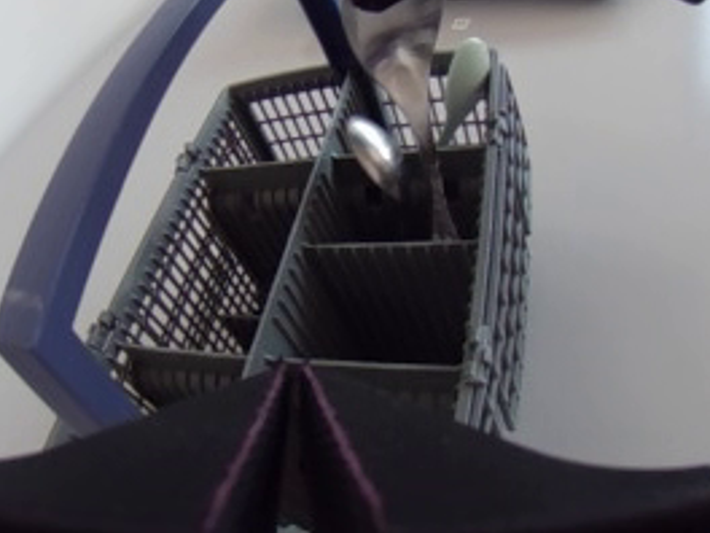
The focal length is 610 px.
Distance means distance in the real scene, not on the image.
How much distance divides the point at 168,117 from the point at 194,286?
323 mm

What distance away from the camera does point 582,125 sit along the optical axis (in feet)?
1.270

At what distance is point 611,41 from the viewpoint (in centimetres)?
42.9

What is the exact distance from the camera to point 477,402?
0.570ft

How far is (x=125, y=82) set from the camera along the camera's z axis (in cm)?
14.3

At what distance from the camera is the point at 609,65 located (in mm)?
414

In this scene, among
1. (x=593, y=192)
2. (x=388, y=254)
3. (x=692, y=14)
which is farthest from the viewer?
(x=692, y=14)

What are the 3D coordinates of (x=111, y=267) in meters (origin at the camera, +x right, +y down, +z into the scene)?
(-0.186, 0.003, 0.442)

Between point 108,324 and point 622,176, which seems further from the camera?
point 622,176

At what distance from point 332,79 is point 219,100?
63 mm

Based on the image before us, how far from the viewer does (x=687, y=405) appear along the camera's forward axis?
257mm

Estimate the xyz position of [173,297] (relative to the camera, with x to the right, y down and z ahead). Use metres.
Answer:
(-0.084, 0.015, 0.273)

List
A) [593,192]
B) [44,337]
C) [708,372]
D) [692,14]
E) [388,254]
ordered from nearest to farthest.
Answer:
[44,337], [388,254], [708,372], [593,192], [692,14]

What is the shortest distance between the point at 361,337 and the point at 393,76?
0.123 metres

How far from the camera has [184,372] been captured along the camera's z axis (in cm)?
23.0

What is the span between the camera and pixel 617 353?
0.938 feet

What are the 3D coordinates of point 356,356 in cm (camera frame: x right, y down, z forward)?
(0.1, 4.3, 28.8)

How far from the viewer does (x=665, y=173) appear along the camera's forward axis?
341 millimetres

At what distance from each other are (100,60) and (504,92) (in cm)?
63.6

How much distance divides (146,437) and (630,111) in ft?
1.317

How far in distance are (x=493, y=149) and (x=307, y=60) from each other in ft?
1.171

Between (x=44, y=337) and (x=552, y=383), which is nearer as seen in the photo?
(x=44, y=337)

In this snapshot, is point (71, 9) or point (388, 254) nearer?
point (388, 254)
